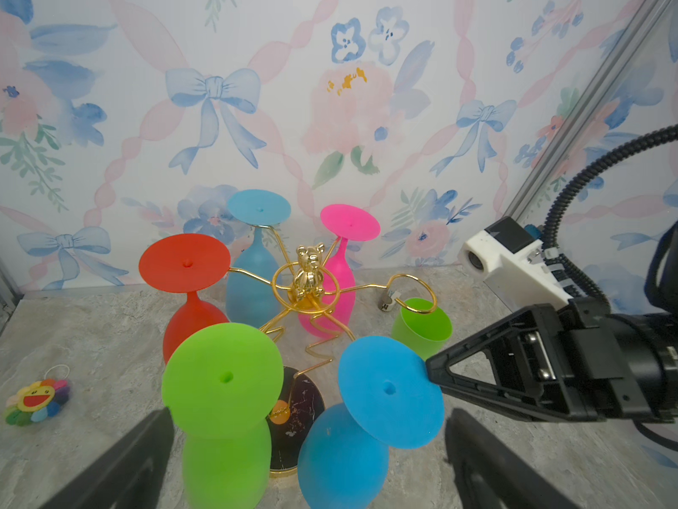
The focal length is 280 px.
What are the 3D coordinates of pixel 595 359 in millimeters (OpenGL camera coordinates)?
(152, -59, -187)

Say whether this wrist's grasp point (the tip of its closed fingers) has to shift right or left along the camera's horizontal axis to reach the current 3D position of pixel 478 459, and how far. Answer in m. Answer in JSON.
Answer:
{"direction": "right", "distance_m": 0.048}

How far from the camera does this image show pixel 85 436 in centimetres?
36.0

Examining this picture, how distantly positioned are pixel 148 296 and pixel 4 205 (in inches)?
10.31

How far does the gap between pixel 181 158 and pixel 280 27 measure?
0.833 ft

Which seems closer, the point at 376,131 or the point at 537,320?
the point at 537,320

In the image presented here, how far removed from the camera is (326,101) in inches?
20.62

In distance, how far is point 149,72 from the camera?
39.9 cm

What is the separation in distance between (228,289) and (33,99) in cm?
37.5

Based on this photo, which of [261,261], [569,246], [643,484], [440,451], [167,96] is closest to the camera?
[261,261]

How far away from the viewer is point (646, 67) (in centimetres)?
65.3

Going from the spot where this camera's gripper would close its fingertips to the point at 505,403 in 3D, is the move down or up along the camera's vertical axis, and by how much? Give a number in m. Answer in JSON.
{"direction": "down", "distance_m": 0.040}

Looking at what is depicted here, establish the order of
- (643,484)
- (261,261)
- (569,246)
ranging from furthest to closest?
(569,246) → (643,484) → (261,261)

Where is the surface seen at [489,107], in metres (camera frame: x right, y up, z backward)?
(0.315, 0.293, -0.658)

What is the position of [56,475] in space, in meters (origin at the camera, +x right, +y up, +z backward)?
(-0.368, -0.268, -0.323)

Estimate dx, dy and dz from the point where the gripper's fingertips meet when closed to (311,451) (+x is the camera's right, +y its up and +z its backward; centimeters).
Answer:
(-1.6, -11.7, -16.6)

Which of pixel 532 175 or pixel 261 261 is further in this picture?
pixel 532 175

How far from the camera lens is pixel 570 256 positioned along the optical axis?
0.772 metres

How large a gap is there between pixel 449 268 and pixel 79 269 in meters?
0.932

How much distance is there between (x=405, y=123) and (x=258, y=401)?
58.0 cm

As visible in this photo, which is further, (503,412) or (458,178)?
(458,178)

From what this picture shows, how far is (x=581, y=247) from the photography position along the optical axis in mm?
752

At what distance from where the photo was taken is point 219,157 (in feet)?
1.657

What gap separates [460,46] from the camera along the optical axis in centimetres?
55.6

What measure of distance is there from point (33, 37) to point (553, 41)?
33.99 inches

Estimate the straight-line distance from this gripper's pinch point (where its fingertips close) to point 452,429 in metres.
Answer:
0.047

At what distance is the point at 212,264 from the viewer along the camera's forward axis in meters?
0.248
